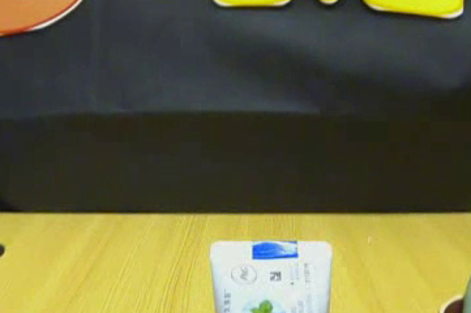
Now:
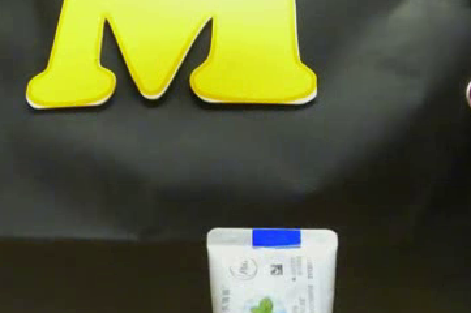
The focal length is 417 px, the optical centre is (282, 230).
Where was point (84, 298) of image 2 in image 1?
[271, 162]
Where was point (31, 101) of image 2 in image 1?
out of view
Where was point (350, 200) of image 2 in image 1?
out of view
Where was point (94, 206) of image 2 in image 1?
[284, 89]
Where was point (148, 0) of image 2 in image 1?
out of view
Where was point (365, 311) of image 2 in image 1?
out of view
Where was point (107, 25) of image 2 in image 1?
out of view
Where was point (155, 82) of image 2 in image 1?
out of view
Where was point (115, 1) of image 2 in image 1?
out of view
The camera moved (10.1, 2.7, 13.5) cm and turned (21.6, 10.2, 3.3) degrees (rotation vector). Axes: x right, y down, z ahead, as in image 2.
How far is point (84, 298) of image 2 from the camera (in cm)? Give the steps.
In image 1: (271, 162)
Lens distortion: too large to triangulate
Depth by eye ≈ 41.3 cm
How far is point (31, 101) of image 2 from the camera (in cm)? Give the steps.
In image 1: out of view, so can't triangulate
Depth by eye ≈ 39.3 cm
